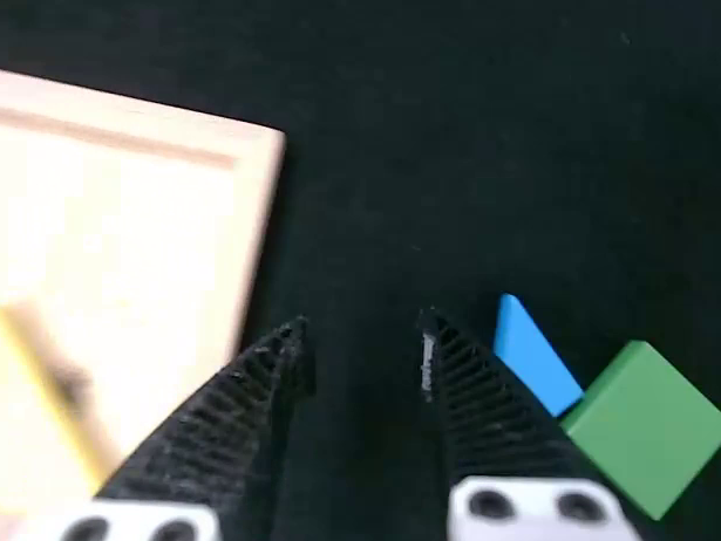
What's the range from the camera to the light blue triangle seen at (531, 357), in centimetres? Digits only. 15.0
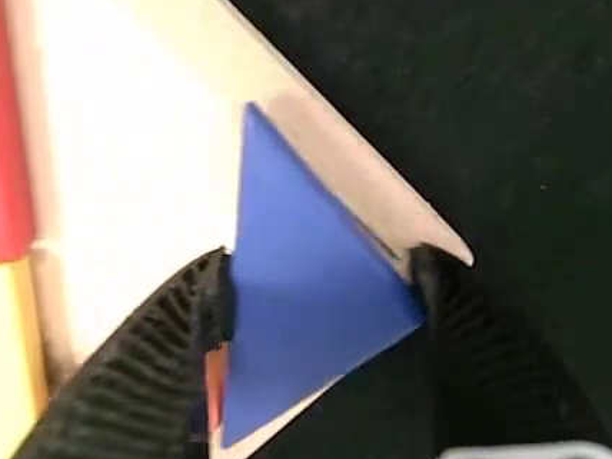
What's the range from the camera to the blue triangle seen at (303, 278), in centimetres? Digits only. 12.4
